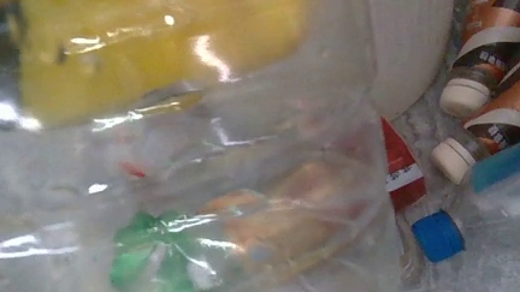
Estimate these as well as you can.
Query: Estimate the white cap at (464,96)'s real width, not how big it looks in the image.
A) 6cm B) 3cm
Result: B
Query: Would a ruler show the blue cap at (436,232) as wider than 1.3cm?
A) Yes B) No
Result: A
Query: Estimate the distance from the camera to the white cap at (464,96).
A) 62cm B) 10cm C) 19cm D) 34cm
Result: D
